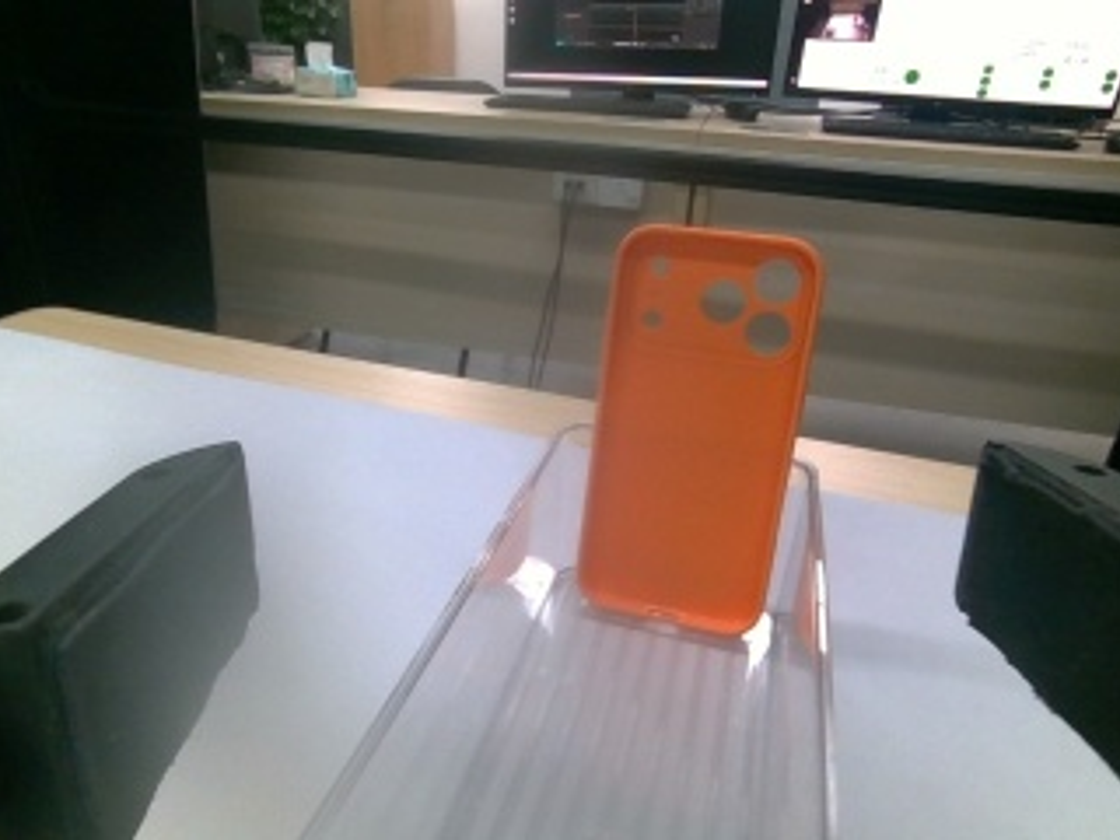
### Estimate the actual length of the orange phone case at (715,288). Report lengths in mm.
About 151 mm, I think.

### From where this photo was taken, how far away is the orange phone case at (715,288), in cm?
Looks like 28.1 cm.

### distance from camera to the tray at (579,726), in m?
It's roughly 0.260 m from the lens.

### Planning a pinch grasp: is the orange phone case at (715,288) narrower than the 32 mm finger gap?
no

